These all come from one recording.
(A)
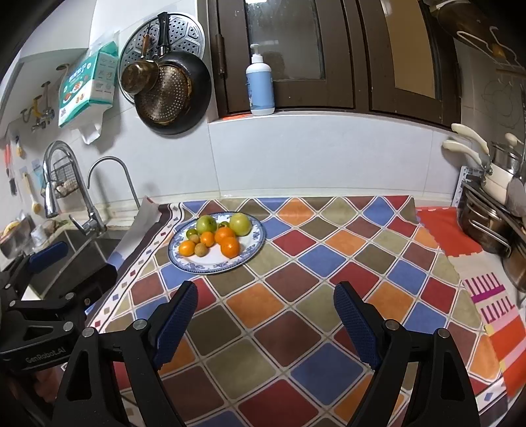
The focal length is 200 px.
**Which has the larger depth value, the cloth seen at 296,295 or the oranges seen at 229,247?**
oranges

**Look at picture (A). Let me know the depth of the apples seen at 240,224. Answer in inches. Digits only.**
17

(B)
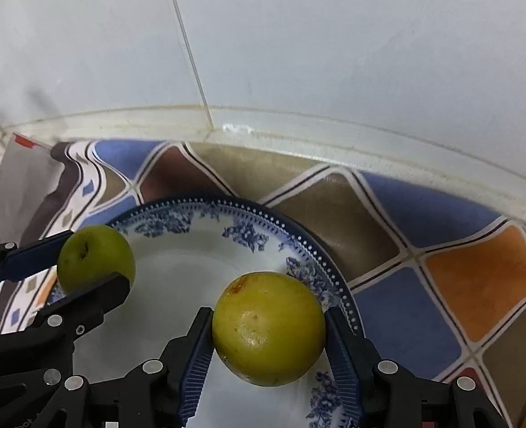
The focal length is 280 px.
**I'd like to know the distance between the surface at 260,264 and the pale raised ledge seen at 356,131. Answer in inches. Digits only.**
4

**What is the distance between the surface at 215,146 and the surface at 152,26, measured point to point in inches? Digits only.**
4

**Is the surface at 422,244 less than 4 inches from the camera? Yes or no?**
No.

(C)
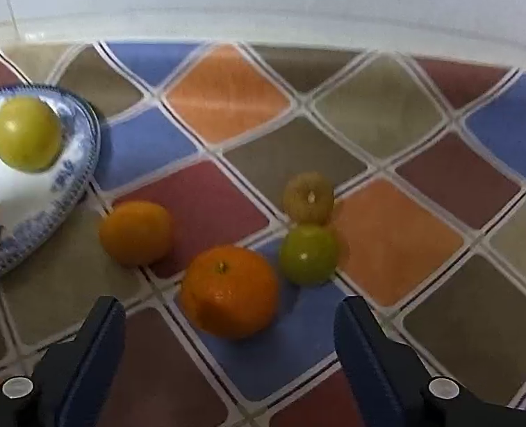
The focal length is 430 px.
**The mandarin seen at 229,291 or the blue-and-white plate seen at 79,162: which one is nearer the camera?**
mandarin

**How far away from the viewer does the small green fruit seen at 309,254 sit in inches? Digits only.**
8

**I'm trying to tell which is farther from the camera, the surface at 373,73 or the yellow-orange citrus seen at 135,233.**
surface at 373,73

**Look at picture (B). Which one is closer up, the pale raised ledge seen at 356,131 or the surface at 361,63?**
surface at 361,63

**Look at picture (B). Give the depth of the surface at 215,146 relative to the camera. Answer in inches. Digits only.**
7

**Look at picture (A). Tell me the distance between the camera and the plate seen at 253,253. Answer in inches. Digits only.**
15

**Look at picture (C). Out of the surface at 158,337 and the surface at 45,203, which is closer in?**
surface at 158,337

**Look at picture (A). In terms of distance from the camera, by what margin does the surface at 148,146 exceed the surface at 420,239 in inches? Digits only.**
4

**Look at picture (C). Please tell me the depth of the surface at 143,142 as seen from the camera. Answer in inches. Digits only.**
11

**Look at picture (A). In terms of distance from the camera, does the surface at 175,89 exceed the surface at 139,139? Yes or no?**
No.

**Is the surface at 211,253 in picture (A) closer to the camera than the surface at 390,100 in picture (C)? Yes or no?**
No.

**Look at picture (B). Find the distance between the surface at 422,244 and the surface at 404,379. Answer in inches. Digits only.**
4

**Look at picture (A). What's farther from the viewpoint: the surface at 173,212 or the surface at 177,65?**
surface at 173,212

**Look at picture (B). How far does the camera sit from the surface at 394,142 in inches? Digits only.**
6

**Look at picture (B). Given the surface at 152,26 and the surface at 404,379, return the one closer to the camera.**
surface at 404,379

